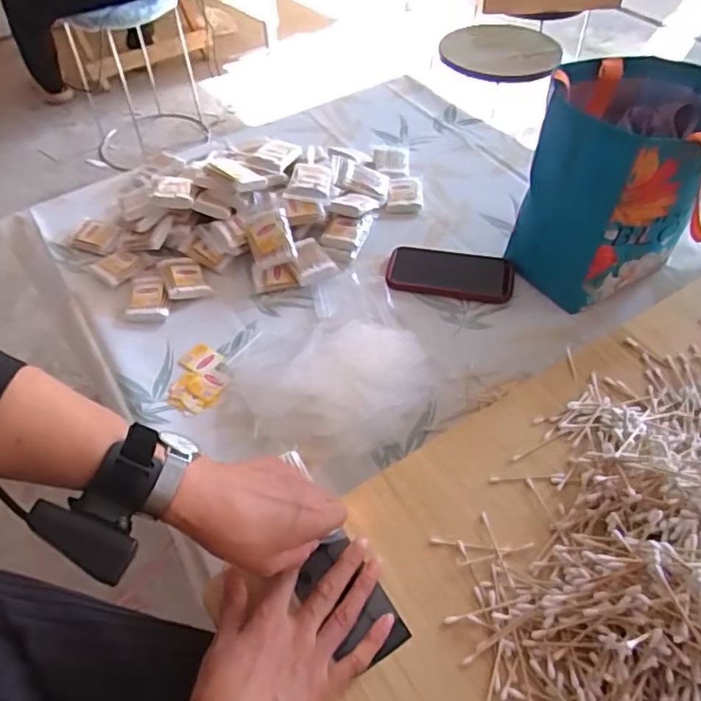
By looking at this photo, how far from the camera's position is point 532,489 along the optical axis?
0.554 metres

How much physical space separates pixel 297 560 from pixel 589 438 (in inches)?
12.45

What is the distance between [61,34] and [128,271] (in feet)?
6.630

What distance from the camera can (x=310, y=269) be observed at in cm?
80.0

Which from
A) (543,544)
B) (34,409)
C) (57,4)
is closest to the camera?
(34,409)

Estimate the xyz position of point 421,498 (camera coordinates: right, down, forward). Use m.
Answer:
(0.066, 0.138, 0.547)

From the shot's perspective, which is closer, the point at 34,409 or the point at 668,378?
the point at 34,409

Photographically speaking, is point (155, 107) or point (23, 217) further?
point (155, 107)

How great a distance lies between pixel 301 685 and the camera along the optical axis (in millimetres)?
415

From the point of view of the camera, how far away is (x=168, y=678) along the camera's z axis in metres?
0.442

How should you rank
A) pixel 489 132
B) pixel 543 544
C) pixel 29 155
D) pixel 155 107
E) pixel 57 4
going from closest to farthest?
1. pixel 543 544
2. pixel 489 132
3. pixel 57 4
4. pixel 29 155
5. pixel 155 107

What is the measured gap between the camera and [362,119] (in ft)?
3.841

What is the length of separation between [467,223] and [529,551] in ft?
1.813

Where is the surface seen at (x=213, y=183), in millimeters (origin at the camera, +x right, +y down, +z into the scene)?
(-193, -235, 830)

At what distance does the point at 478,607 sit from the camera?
47.8cm

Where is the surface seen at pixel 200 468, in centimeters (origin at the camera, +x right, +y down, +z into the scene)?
(-10.5, 8.3, 41.2)

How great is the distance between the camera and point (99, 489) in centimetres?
38.4

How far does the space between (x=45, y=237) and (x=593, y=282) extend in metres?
0.791

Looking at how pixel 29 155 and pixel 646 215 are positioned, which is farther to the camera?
pixel 29 155

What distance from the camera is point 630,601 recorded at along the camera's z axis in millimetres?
431

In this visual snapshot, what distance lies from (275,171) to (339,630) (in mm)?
636

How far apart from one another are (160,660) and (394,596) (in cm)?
18.9

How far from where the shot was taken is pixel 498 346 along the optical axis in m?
0.752
